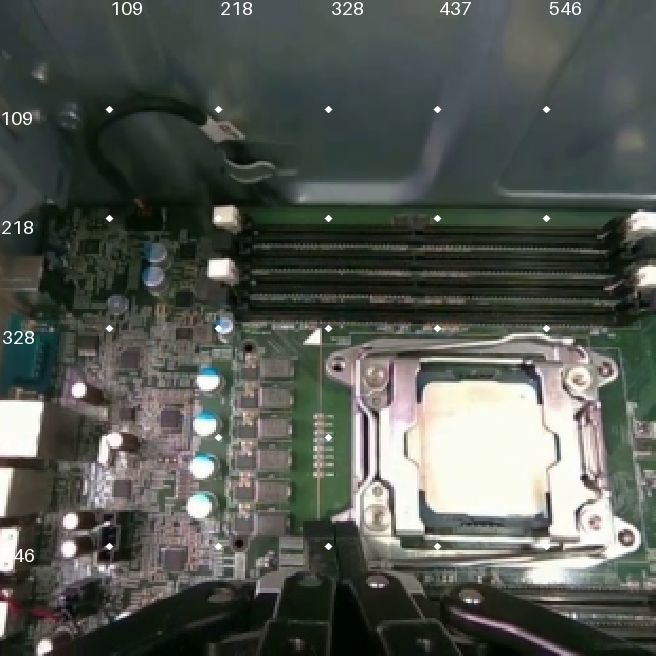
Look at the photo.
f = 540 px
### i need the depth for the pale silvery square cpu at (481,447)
Approximately 18 cm.

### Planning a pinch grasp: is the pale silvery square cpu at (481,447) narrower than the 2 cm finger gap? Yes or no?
No.

